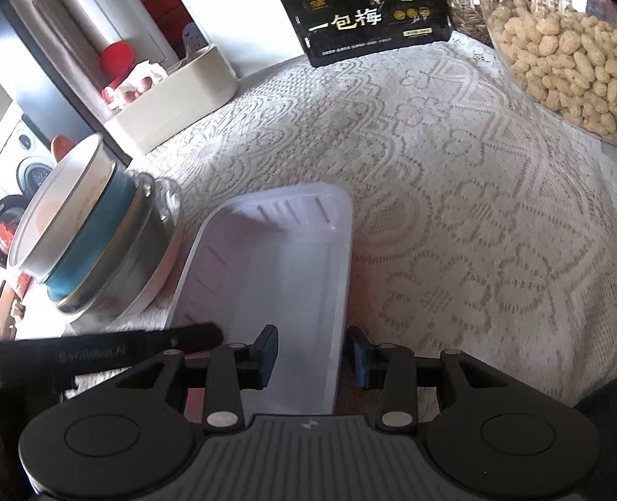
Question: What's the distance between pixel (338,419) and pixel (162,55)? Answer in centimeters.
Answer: My estimate is 175.8 centimeters.

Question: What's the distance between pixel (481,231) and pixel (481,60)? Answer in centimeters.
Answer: My estimate is 28.7 centimeters.

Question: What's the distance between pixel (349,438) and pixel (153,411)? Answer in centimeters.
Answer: My estimate is 4.3 centimeters.

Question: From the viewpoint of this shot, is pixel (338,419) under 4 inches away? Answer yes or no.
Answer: Yes

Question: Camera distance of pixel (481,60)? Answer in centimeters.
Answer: About 28.1 centimeters.

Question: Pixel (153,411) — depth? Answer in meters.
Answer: It's roughly 0.053 meters from the lens.

